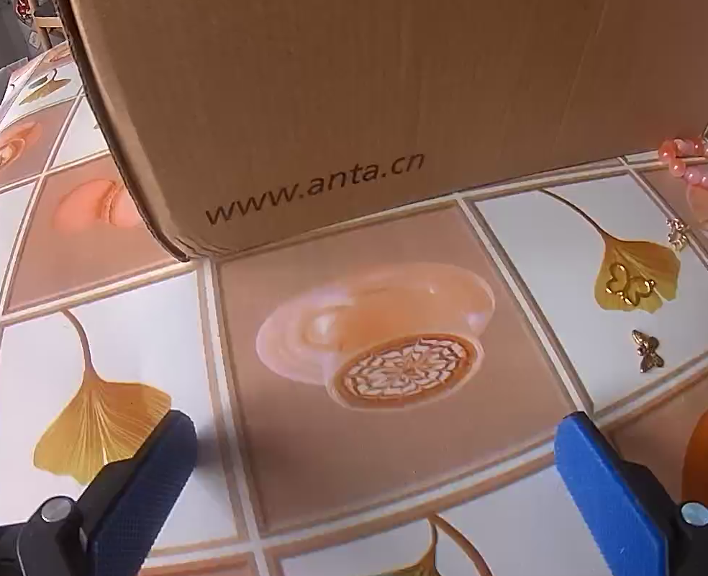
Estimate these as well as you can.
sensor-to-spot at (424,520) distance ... 0.096 m
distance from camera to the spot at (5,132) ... 0.230 m
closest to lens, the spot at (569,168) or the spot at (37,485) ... the spot at (37,485)
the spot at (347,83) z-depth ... 0.107 m
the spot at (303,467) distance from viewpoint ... 0.106 m
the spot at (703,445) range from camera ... 0.099 m
